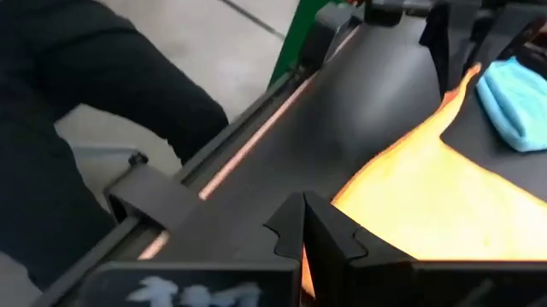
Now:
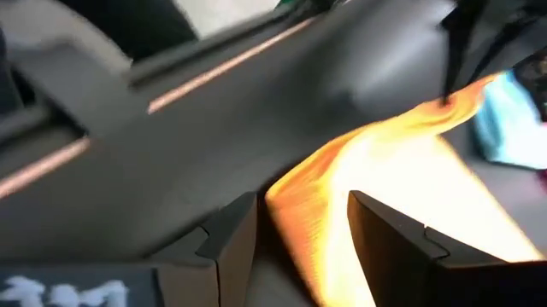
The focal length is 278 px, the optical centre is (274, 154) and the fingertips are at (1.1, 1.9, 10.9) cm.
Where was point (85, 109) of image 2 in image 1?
[159, 211]
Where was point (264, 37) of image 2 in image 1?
[275, 107]
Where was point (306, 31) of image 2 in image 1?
[308, 89]
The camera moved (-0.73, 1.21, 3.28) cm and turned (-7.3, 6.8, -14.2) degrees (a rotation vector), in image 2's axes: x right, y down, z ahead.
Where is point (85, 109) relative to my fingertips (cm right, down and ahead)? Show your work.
Match in image 1: (159, 211)
Lens distortion: small
Corrected for the turn = (159, 211) rotated by (7.3, -6.8, 14.2) degrees = (113, 142)
Shift in y = 142 - 109 = 33 px
Pixels from centre = 142 - 154 = -12 px
Depth = (focal length * move down - pixels from centre * move ahead) / shift = (278 * 1.21 - (-12) * 3.28) / 33 = (336.38 - (-39.36)) / 33 = 375.74 / 33 = 11.4 cm
Right of the camera ~ -7.9 cm
Down from the camera ~ -1.9 cm
Offset = (right, down, depth) - fingertips = (-7.9, -1.9, 11.4) - (1.1, 1.9, 10.9) = (-9.0, -3.8, 0.5) cm
Is that point where the fingertips would close? no
